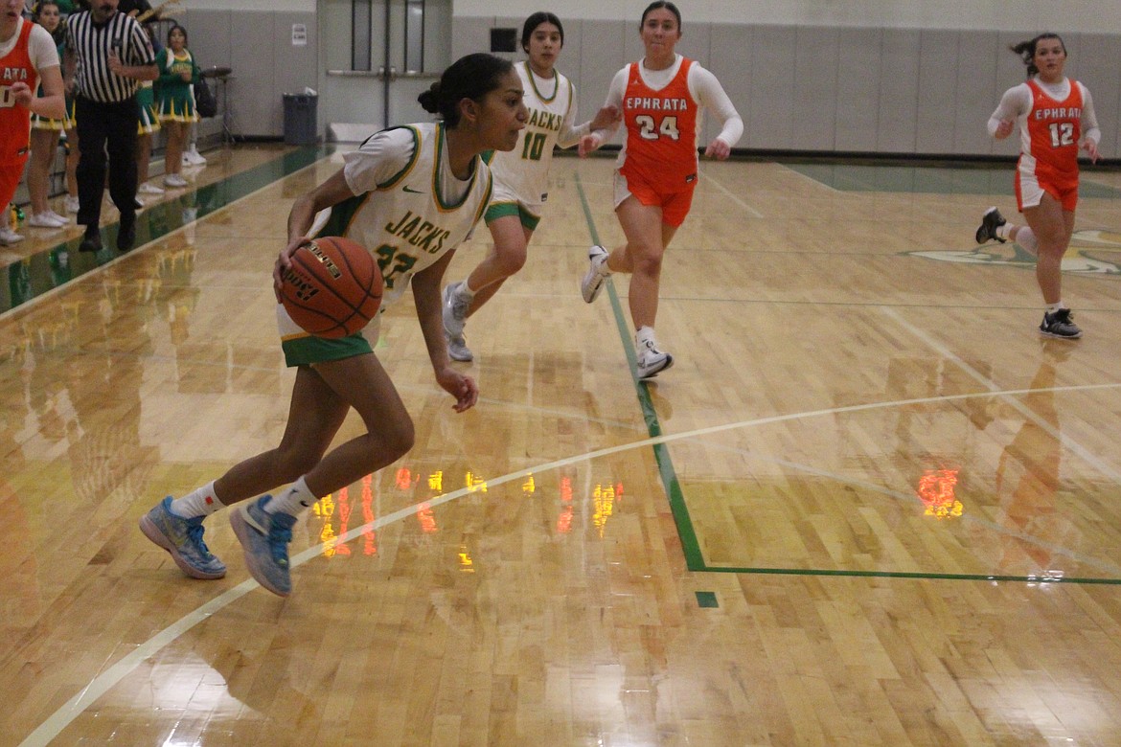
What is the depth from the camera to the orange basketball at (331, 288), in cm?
290.0
